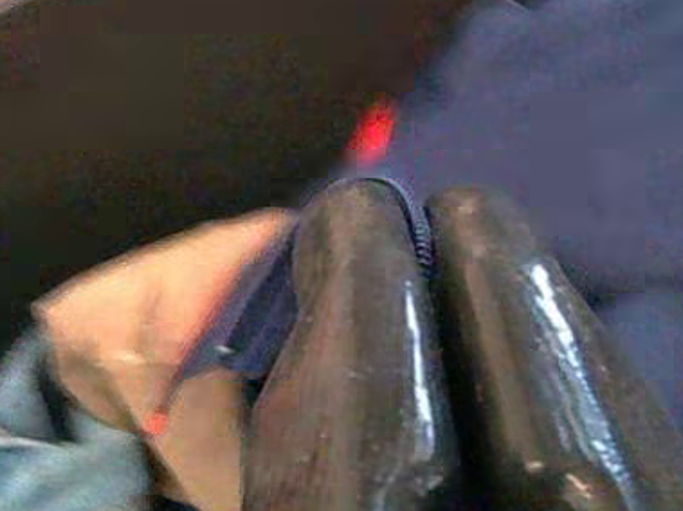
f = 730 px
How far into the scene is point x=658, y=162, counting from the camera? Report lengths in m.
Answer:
I'd estimate 0.158 meters.
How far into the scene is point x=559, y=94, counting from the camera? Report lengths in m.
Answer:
I'd estimate 0.185 meters.
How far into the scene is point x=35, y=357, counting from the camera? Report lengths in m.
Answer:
I'd estimate 0.222 meters.
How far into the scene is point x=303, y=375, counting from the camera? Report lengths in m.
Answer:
I'd estimate 0.063 meters.
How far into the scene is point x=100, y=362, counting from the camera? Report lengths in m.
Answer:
I'd estimate 0.212 meters.
